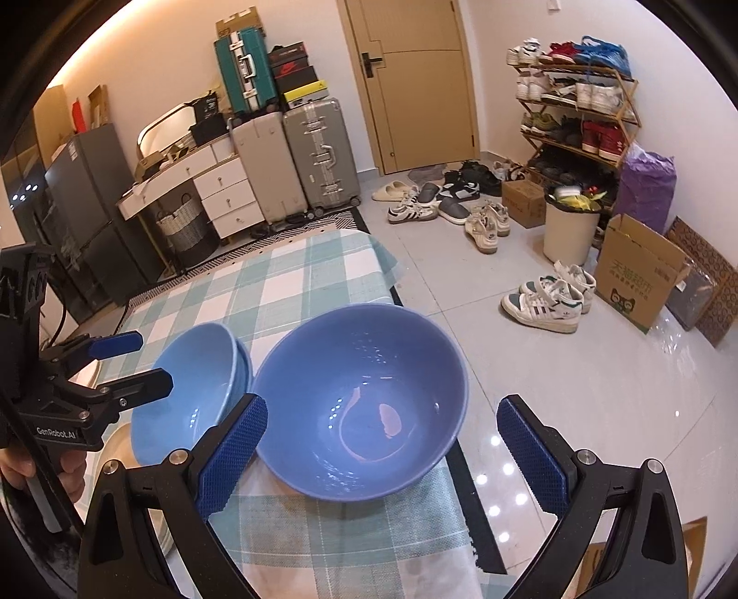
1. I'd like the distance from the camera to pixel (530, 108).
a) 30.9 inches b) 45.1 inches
b
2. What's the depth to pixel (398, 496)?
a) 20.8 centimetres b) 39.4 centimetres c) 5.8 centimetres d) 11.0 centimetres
a
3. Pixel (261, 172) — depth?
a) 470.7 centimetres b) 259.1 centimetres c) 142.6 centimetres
c
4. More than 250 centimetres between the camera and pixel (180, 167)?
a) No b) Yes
a
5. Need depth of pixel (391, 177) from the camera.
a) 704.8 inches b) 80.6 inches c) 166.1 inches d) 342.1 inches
b
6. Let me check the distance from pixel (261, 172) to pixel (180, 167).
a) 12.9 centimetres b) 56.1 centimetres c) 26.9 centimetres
b
